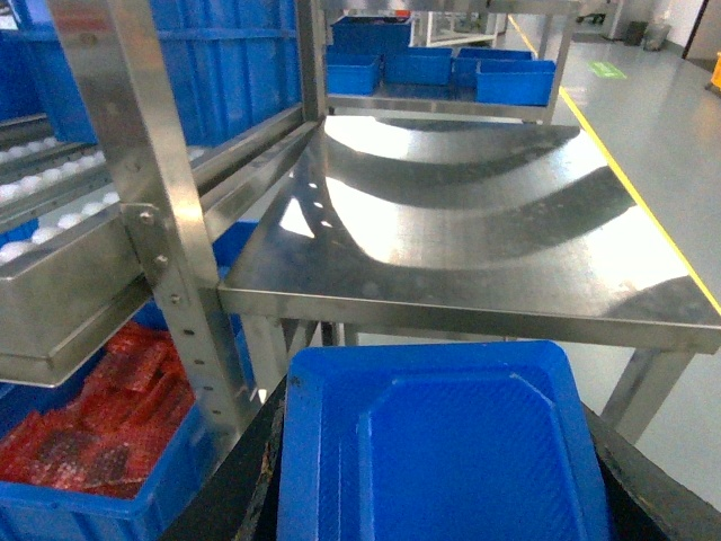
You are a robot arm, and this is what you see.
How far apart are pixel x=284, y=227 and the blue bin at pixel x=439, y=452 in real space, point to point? The distance is about 58.2 cm.
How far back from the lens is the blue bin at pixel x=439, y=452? Roughly 6.8 cm from the viewpoint.
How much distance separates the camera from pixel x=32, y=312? Somewhere near 32.7 cm.
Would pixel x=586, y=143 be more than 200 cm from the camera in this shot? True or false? False
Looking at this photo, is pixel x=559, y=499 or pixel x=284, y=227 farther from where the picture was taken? Pixel x=284, y=227 is further.
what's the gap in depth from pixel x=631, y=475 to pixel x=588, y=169 72.3 cm more distance.
